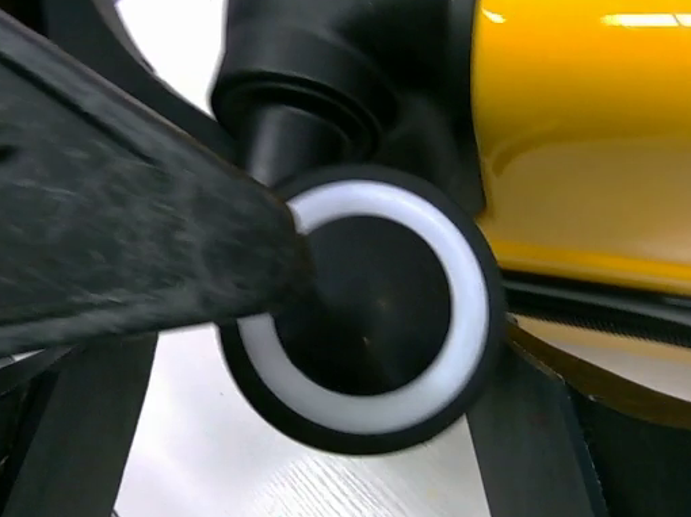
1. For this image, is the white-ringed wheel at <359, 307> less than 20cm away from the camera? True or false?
True
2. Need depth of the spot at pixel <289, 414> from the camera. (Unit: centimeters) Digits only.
9.7
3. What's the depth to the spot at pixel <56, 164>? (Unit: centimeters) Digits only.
6.2
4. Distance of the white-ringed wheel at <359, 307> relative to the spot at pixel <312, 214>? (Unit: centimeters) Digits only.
1.9
